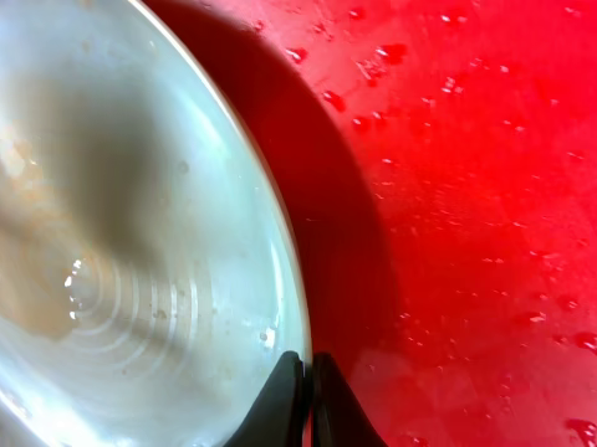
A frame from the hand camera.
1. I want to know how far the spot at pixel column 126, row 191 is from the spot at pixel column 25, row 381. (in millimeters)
I'd say 79 mm.
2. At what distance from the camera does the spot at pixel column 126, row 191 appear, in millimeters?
Maybe 100 mm.
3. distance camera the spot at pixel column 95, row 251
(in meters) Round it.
I'd estimate 0.11 m.
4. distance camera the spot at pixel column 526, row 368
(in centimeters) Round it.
The depth is 9 cm.
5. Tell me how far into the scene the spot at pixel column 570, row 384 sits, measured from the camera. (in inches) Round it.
Somewhere near 3 in.
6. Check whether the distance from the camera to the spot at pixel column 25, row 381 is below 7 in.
Yes
